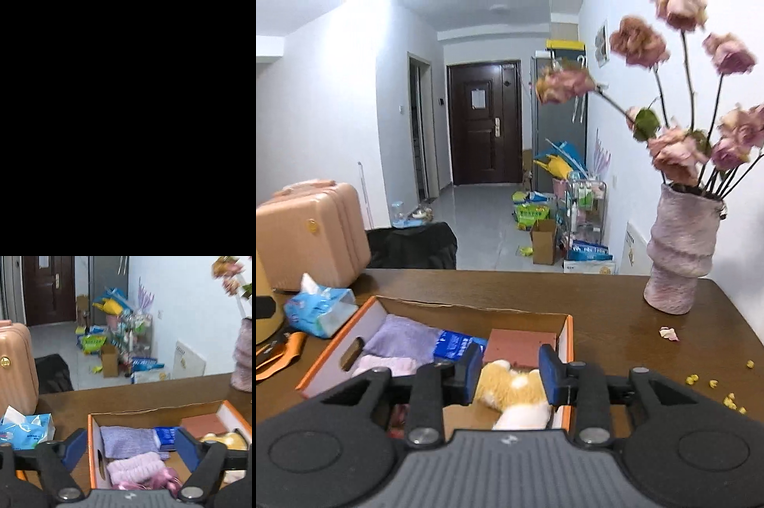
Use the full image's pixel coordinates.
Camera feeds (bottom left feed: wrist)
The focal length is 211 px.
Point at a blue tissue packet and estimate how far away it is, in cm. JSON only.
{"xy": [165, 436], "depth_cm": 42.5}
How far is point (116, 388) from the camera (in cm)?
66.0
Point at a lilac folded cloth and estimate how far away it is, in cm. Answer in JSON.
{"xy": [127, 440], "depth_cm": 41.1}
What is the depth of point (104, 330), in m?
2.828
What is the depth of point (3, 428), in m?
0.379
